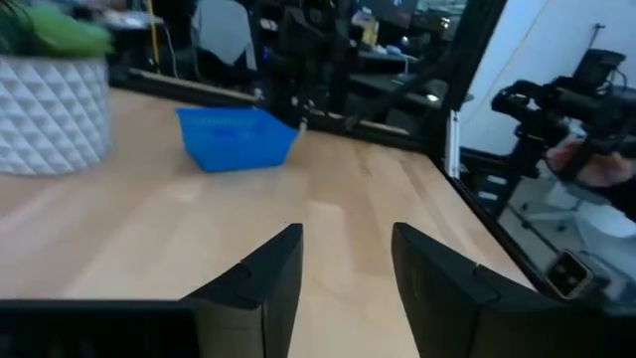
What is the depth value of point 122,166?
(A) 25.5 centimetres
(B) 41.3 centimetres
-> (B) 41.3 centimetres
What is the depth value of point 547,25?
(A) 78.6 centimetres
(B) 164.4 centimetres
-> (B) 164.4 centimetres
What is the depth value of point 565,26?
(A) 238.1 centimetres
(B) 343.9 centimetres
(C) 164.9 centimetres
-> (C) 164.9 centimetres
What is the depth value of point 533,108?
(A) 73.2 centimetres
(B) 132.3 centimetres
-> (A) 73.2 centimetres
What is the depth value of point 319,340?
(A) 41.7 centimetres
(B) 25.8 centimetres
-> (B) 25.8 centimetres
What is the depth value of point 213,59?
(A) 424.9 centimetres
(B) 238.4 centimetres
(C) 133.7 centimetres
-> (B) 238.4 centimetres
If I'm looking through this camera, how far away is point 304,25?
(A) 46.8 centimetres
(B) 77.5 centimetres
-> (A) 46.8 centimetres
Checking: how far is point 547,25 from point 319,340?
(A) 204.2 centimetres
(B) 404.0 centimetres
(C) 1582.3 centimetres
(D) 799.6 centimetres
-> (A) 204.2 centimetres
